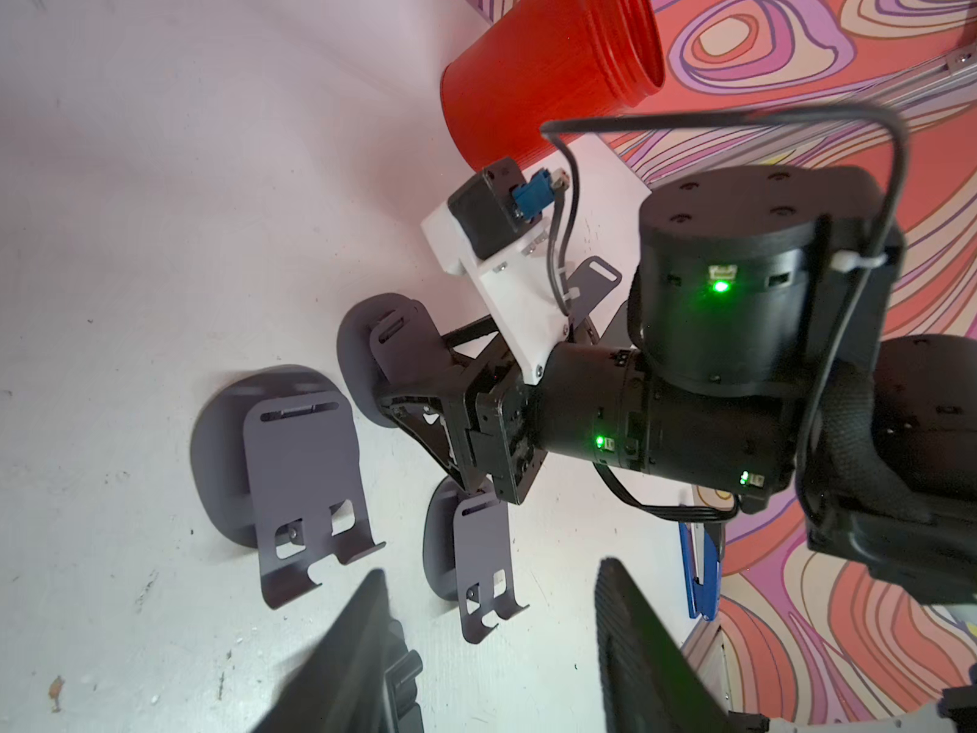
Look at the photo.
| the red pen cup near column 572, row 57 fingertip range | 323 mm |
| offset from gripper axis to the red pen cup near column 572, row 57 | 66 mm right, 136 mm up |
